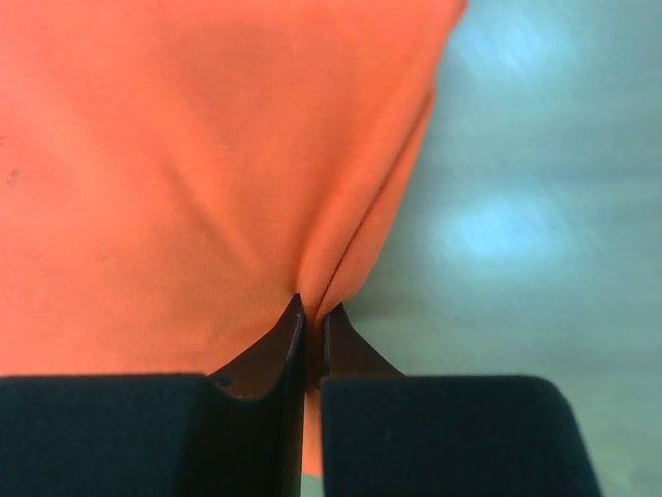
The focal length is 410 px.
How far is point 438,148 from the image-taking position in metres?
0.135

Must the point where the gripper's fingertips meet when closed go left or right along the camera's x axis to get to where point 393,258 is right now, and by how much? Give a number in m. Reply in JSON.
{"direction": "right", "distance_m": 0.028}

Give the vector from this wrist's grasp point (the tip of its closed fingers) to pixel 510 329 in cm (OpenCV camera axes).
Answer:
(7.5, 1.1, 0.9)

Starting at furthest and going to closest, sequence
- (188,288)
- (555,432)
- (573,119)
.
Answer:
1. (188,288)
2. (573,119)
3. (555,432)

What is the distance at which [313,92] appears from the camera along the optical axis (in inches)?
5.11

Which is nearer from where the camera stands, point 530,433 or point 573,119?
point 530,433

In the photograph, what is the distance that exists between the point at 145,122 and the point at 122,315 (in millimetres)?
70

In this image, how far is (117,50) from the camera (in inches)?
4.99

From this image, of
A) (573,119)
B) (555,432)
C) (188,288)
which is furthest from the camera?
(188,288)

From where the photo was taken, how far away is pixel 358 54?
0.125 m

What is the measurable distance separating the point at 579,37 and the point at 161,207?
0.464 feet

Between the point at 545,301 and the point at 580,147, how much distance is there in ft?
0.186

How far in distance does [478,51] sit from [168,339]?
0.145m

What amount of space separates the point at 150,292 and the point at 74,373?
0.168 ft

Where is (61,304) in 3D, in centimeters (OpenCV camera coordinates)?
(-10.1, 2.0, 14.9)

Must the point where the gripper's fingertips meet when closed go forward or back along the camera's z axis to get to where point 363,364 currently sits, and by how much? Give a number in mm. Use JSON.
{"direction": "back", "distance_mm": 65}

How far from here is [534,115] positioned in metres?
0.128

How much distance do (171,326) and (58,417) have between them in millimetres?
126

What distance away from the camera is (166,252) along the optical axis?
143 mm

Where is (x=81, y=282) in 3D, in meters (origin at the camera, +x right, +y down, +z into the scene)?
(-0.092, 0.011, 0.147)

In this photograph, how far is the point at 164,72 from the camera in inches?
5.05

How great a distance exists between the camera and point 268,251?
0.142 meters

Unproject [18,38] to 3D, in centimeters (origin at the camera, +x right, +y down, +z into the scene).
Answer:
(-10.0, -6.7, 12.7)

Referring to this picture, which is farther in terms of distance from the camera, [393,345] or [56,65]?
[393,345]

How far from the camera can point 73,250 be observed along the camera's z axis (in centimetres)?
14.4

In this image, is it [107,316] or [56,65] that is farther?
[107,316]

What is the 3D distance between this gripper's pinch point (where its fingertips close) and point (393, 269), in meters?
0.031
